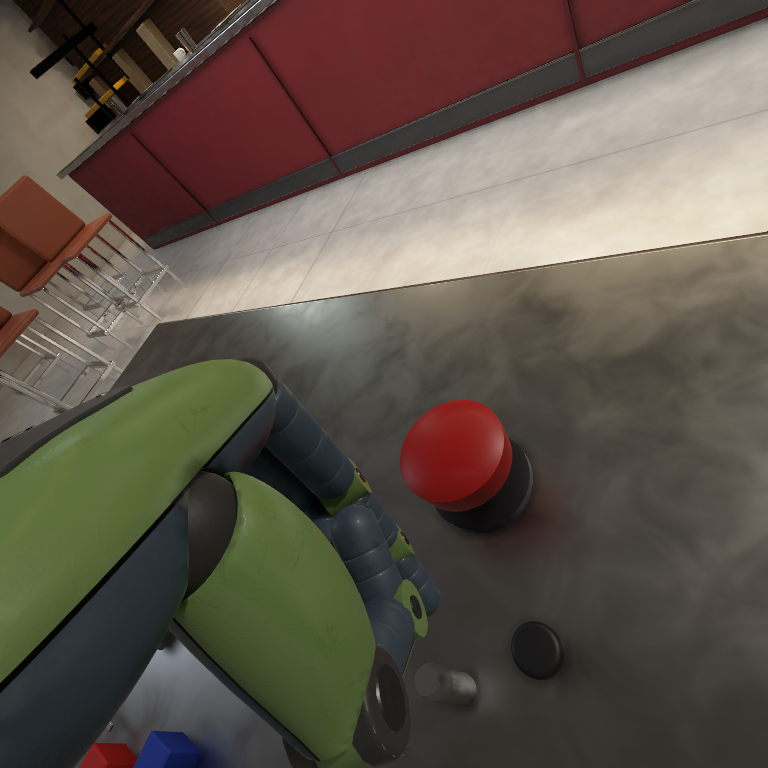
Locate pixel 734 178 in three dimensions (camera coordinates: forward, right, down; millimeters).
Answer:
(1413, 1103, -647)

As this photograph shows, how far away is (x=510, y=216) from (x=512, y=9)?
3.165ft

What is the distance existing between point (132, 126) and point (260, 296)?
6.546 ft

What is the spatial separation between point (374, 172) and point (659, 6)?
1.647m

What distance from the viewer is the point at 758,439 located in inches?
11.85

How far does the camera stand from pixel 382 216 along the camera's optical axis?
2.550 metres

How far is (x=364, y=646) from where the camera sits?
89 mm

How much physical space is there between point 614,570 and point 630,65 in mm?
2517

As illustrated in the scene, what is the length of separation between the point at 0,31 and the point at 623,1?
6896 millimetres

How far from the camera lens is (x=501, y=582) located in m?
0.337

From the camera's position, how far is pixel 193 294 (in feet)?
11.566

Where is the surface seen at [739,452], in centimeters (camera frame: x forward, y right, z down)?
(30.3, 23.9, 4.6)

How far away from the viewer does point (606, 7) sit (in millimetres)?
1888

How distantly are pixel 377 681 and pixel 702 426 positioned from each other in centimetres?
32.7

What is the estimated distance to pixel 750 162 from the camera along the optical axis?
4.642 ft

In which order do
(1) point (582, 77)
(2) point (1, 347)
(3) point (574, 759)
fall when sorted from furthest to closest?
(2) point (1, 347), (1) point (582, 77), (3) point (574, 759)

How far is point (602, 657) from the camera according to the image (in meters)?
0.281

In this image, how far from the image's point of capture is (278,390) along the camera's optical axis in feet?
0.437

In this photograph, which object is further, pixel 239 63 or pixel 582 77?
pixel 239 63

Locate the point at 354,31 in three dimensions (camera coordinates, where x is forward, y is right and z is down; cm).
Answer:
(232.6, -15.3, -182.6)

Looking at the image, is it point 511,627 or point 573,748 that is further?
point 511,627

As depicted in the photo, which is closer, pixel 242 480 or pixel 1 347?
pixel 242 480

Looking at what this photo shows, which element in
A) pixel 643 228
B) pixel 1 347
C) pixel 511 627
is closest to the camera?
pixel 511 627
